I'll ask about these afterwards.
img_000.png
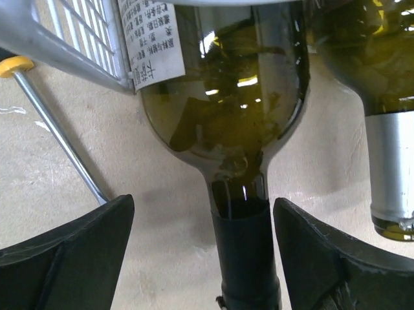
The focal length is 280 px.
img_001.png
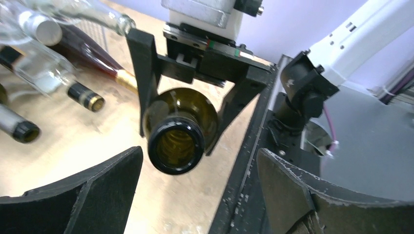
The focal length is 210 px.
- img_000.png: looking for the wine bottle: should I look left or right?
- Right.
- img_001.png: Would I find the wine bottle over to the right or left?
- Left.
